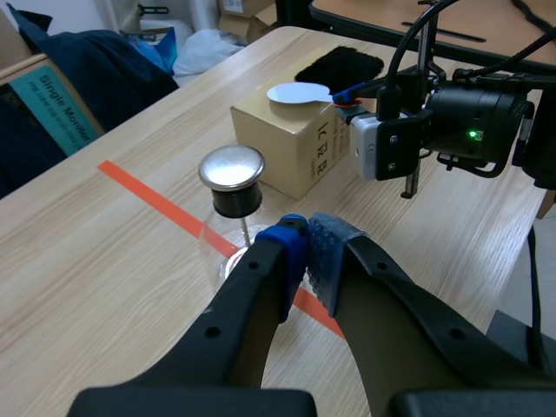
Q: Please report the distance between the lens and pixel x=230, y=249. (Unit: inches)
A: Around 11.6 in.
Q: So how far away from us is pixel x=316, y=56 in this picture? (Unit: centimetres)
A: About 44.7 cm from the camera.
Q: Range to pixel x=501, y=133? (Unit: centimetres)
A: Close to 21.8 cm.
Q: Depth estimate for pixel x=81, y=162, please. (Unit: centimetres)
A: About 51.0 cm.
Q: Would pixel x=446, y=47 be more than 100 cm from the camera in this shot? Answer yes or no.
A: No
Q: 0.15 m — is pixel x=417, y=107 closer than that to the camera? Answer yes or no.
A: No
